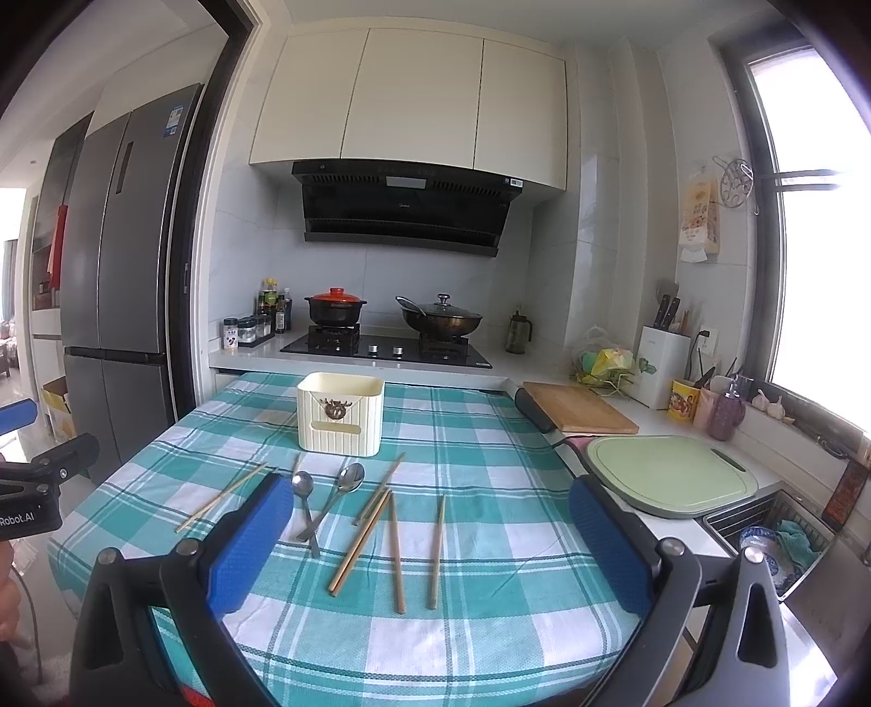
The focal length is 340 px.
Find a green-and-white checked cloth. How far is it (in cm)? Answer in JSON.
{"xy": [527, 619], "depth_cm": 29.1}
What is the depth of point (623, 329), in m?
1.042
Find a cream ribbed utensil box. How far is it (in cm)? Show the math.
Position in the image: (340, 411)
Endpoints: (298, 410), (382, 418)
Apparent span = √((382 − 298)² + (418 − 410)²) = 84 px
Physical span ≈ 16.0 cm
Distance from the camera = focal length × physical span / apparent span = 340 × 16.0 / 84 = 64.8 cm
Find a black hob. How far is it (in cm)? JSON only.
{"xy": [346, 342], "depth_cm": 125.1}
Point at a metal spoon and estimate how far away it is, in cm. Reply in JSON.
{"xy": [349, 479], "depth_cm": 52.0}
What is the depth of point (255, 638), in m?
0.221
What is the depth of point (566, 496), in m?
0.541
